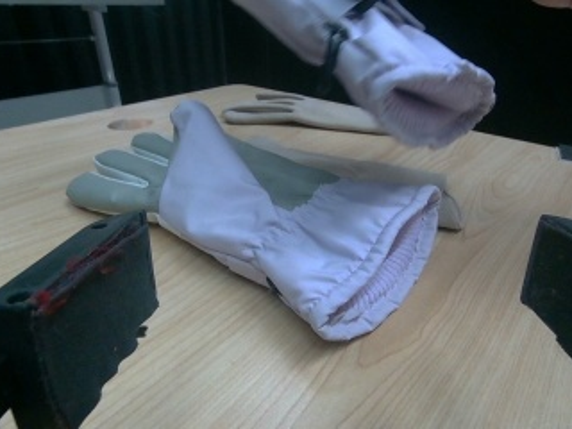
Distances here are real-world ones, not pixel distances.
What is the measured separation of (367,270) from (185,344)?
0.283 feet

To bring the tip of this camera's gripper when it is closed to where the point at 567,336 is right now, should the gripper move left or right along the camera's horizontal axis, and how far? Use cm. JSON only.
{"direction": "right", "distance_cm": 4.4}

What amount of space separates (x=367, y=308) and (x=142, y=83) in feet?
3.530

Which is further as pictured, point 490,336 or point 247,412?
point 490,336

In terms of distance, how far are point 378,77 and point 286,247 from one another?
8.8 cm

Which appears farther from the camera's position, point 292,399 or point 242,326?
point 242,326

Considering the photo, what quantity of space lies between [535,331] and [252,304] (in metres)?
0.134

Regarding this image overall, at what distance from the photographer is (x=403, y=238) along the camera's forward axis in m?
0.199

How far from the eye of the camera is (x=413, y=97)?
18.4cm

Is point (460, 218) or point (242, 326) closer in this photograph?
point (242, 326)

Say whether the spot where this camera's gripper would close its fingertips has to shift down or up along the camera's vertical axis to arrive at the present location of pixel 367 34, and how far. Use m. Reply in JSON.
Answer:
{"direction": "up", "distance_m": 0.090}

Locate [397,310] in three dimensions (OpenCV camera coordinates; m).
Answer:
(0.055, 0.047, 0.187)

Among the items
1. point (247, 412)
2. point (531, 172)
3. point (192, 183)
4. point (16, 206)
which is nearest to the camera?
point (247, 412)

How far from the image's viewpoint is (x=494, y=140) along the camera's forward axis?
16.18 inches

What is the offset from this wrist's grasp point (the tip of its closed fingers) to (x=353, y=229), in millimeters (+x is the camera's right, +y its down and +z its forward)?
(19, 1, 79)

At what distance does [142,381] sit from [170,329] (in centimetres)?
2.7

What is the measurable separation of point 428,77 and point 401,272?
0.313 ft

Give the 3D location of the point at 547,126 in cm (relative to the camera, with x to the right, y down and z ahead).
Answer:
(32.8, -11.1, 46.8)

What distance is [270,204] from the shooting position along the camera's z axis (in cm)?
21.1

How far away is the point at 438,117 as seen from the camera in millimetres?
194

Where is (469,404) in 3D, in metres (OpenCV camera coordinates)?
(0.069, 0.072, 0.143)

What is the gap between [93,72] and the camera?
103.1 centimetres

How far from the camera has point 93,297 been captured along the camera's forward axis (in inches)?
2.67

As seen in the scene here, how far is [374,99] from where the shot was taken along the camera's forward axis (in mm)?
174

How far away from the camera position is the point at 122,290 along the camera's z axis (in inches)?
2.96

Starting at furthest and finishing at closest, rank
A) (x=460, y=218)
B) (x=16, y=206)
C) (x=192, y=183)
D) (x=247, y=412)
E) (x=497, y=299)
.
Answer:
(x=16, y=206), (x=460, y=218), (x=192, y=183), (x=497, y=299), (x=247, y=412)

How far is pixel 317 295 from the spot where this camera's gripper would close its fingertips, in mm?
55
